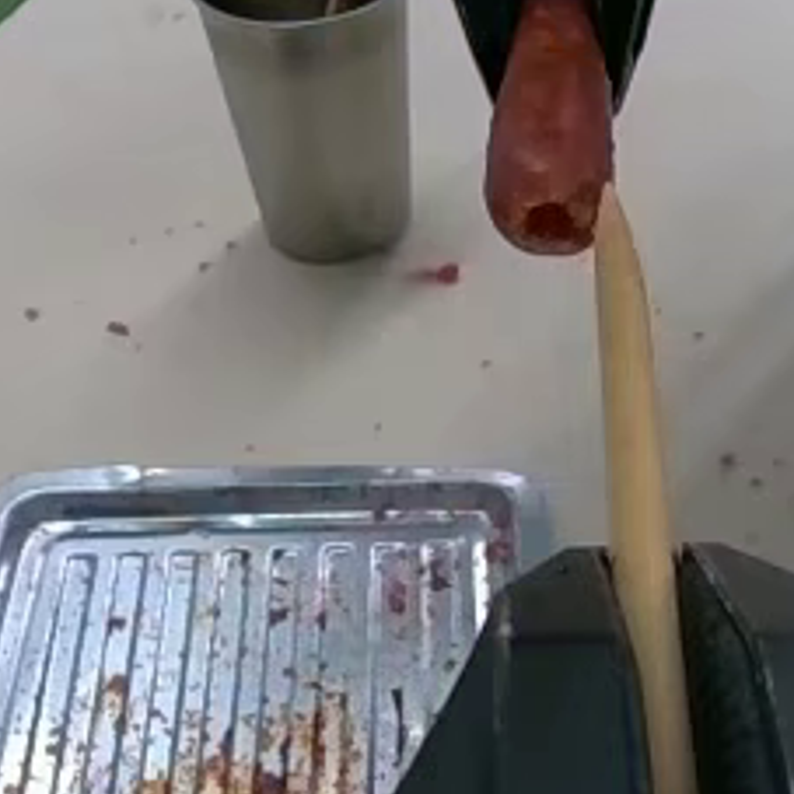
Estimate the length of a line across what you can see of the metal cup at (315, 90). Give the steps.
Actual size ≈ 4.9 cm
Opposite edges: (227, 92), (409, 89)
Size in pixels = √((409 - 227)² + (92 - 89)²) = 182 px
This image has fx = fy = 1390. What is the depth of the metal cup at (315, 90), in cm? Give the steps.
Distance from the camera = focal length · actual size / size in pixels = 1390 · 4.9 / 182 = 37.4 cm
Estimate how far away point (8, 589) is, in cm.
31.4
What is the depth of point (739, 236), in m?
0.408
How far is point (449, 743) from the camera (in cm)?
7.5
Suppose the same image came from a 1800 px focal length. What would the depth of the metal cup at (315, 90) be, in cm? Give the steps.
Distance from the camera = focal length · actual size / size in pixels = 1800 · 4.9 / 182 = 48.5 cm
